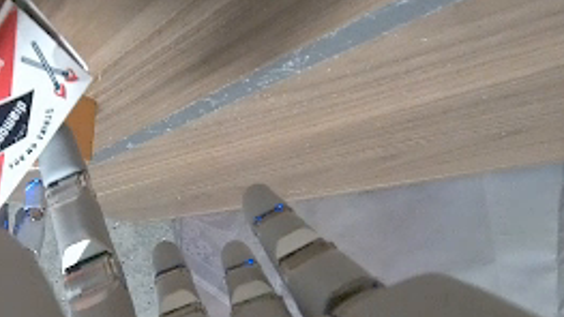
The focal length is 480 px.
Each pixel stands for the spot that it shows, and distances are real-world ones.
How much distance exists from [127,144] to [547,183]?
31.7 cm

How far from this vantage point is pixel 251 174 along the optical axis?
472mm

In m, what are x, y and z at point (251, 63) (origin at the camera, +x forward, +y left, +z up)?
(0.263, 0.018, 0.045)

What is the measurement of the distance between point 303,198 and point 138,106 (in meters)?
0.29

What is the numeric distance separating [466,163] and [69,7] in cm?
32.9

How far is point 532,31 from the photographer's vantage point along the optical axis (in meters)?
0.25

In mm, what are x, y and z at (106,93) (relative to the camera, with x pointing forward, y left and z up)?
(288, 107, 39)

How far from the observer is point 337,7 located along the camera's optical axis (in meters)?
0.22

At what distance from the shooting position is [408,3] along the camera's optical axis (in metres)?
0.22

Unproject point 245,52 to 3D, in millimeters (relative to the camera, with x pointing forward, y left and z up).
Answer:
(252, 20, 48)

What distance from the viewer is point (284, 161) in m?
0.43

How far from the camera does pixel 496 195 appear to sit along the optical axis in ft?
1.50

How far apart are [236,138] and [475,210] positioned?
0.691 ft

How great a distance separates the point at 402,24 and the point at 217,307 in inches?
18.99

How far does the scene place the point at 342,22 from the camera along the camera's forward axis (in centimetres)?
23.2

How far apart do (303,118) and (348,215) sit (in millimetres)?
220

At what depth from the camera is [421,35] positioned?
24.7cm

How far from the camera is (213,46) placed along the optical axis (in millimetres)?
244

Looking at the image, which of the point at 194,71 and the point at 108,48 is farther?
the point at 194,71
